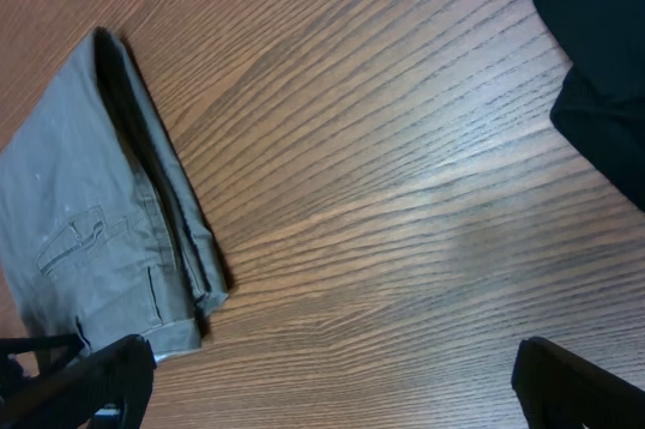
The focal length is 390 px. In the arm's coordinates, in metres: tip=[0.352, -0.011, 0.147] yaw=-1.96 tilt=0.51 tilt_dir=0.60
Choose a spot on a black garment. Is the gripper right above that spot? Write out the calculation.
Black garment: at (626, 114)
Going straight down, the gripper lands at: (444, 236)
Gap right in the picture: about 0.081 m
Gap up in the picture: about 0.068 m
Picture right, in the arm's axes = (cos(yaw), sin(yaw)) = (cos(-1.96), sin(-1.96)) = (-0.379, -0.925)
Picture up, in the arm's axes = (-sin(yaw), cos(yaw)) = (0.925, -0.379)
Move = gap right * picture right + gap up * picture up = 0.081 * (-0.379, -0.925) + 0.068 * (0.925, -0.379) = (0.032, -0.101) m
Goal = tip + move = (0.352, -0.011) + (0.032, -0.101) = (0.384, -0.112) m
Distance to move = sqrt(0.032^2 + (-0.101)^2) = 0.106 m
Lined up (within 0.02 m)? 0.106 >= 0.02, so no
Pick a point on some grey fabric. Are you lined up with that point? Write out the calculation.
Grey fabric: at (101, 235)
Going straight down, the gripper lands at: (444, 236)
Gap right in the picture: about -0.295 m
Gap up in the picture: about -0.025 m
Picture right, in the arm's axes = (cos(yaw), sin(yaw)) = (cos(-1.96), sin(-1.96)) = (-0.379, -0.925)
Picture up, in the arm's axes = (-sin(yaw), cos(yaw)) = (0.925, -0.379)
Move = gap right * picture right + gap up * picture up = -0.295 * (-0.379, -0.925) + (-0.025) * (0.925, -0.379) = (0.089, 0.282) m
Goal = tip + move = (0.352, -0.011) + (0.089, 0.282) = (0.441, 0.271) m
Distance to move = sqrt(0.089^2 + 0.282^2) = 0.296 m
Lined up (within 0.02 m)? 0.296 >= 0.02, so no
